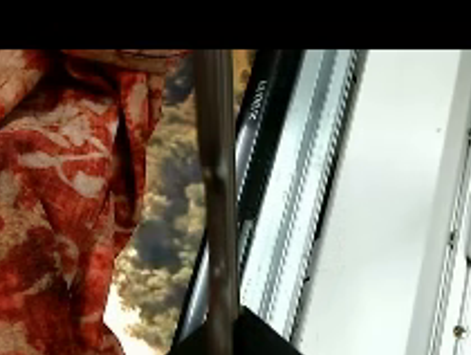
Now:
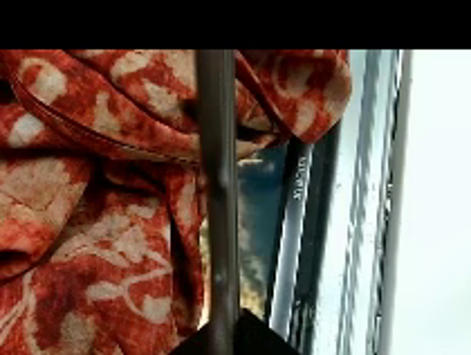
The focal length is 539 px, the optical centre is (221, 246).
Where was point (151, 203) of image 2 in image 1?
[106, 102]
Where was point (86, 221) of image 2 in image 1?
[41, 109]
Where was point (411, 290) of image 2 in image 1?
[348, 210]
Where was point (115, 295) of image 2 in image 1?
[48, 164]
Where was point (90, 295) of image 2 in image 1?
[26, 161]
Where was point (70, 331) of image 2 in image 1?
[1, 186]
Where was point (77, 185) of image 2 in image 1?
[31, 71]
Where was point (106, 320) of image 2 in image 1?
[37, 185]
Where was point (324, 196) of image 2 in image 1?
[279, 118]
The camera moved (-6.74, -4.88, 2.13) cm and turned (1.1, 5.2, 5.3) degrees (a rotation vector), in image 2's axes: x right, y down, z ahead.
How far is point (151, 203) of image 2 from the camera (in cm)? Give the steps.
Same point in image 1: (106, 102)
Lens distortion: small
Corrected for the turn = (106, 102) rotated by (-1.1, -5.2, -5.3) degrees = (42, 123)
Disparity in x = 42 - 151 = -109 px
Pixels from centre = 42 - 221 = -179 px
Depth = (focal length * move right - pixels from centre * move ahead) / disparity = (539 * (-6.74) - (-179) * 2.13) / (-109) = (-3632.86 - (-381.27)) / (-109) = -3251.59 / (-109) = 29.8 cm
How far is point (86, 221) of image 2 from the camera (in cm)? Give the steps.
Same point in image 1: (41, 109)
Lens distortion: small
Corrected for the turn = (41, 109) rotated by (-1.1, -5.2, -5.3) degrees = (-26, 135)
Disparity in x = -26 - 86 = -112 px
Pixels from centre = -26 - 221 = -247 px
Depth = (focal length * move right - pixels from centre * move ahead) / disparity = (539 * (-6.74) - (-247) * 2.13) / (-112) = (-3632.86 - (-526.11)) / (-112) = -3106.75 / (-112) = 27.7 cm
